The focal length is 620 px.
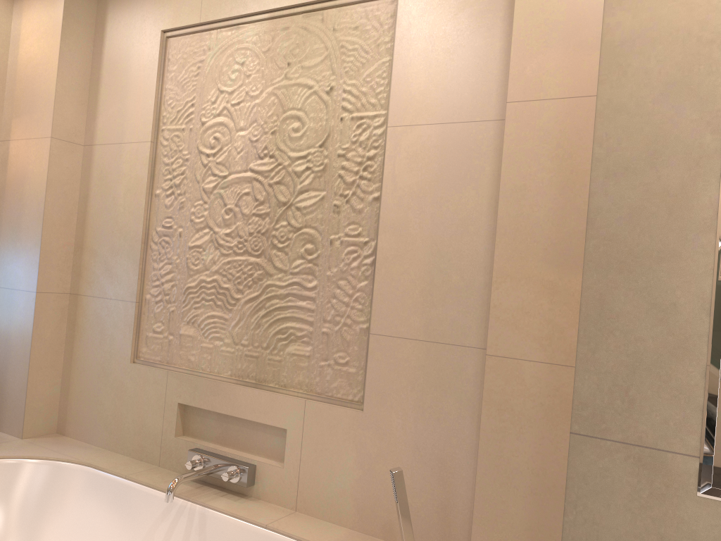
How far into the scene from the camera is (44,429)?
2.62m

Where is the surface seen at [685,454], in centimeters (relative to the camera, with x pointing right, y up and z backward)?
(35, -20, -67)

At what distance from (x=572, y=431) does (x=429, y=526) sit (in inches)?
46.7

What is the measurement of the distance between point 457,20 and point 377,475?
1370mm

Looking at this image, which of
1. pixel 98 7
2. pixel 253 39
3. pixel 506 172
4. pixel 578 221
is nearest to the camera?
pixel 578 221

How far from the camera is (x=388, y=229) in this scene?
6.25ft

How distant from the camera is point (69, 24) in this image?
103 inches

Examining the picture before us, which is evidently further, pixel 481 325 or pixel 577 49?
pixel 481 325

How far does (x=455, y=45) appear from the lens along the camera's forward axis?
1.83m

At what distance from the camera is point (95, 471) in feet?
7.51

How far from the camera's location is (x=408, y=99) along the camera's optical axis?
1.90 meters

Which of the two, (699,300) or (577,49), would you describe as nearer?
(699,300)

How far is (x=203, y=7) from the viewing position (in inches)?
93.4

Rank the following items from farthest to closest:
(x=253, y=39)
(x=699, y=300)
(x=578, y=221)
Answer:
(x=253, y=39)
(x=578, y=221)
(x=699, y=300)

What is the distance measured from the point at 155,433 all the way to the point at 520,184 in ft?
5.42

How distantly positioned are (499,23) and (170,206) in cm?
139

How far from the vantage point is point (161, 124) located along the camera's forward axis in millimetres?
2491

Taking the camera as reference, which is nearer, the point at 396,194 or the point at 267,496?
the point at 396,194

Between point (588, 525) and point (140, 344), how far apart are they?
6.88 ft

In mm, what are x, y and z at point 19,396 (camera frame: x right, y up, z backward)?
(-1404, -520, -2571)

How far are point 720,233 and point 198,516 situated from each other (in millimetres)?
1822

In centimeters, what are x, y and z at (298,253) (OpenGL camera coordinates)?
(-21, 6, -211)

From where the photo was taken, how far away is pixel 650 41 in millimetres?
709
